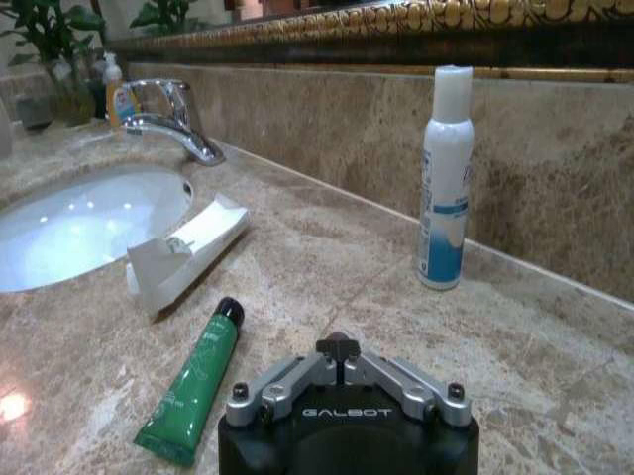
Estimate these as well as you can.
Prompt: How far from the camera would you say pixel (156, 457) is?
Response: The depth is 20.4 cm.

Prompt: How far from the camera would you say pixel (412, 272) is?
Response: The depth is 31.5 cm.

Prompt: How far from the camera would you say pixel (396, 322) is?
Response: The depth is 26.9 cm.

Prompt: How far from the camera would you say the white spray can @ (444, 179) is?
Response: The depth is 25.6 cm.

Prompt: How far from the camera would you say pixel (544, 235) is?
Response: The depth is 28.5 cm.

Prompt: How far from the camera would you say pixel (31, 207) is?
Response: The depth is 64.6 cm.

